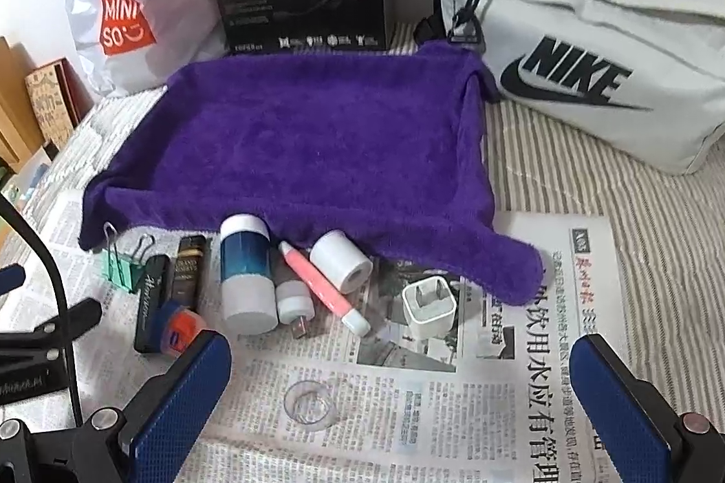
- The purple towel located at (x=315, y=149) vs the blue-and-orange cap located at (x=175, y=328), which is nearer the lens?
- The blue-and-orange cap.
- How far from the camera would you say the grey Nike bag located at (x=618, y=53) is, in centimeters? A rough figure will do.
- 27 cm.
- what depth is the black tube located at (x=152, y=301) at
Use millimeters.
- 244 mm.
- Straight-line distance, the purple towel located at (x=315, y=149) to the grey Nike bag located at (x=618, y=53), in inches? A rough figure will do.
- 11 in.
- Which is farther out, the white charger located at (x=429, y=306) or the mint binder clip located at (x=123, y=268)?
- The mint binder clip.
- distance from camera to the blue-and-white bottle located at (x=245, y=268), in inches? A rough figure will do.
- 9 in.
